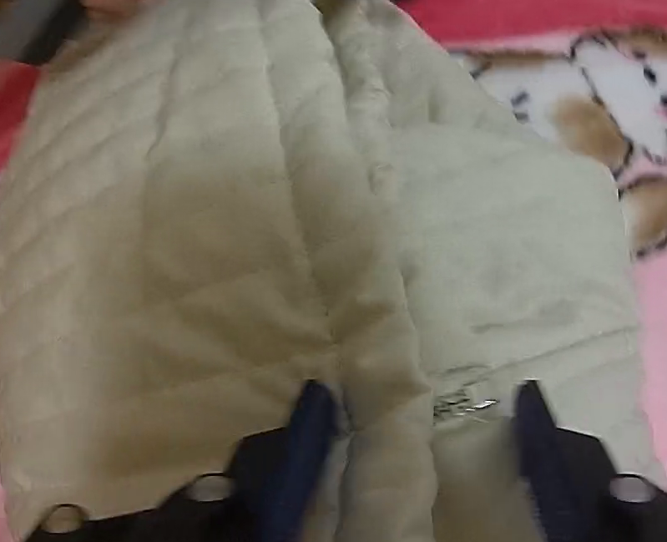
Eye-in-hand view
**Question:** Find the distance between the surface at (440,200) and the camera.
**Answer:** Around 8.5 inches.

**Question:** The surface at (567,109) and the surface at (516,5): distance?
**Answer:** Around 4.1 inches, point to point.

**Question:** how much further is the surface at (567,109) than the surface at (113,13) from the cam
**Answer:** My estimate is 3.9 inches.

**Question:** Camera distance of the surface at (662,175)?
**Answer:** 11.4 inches or so.

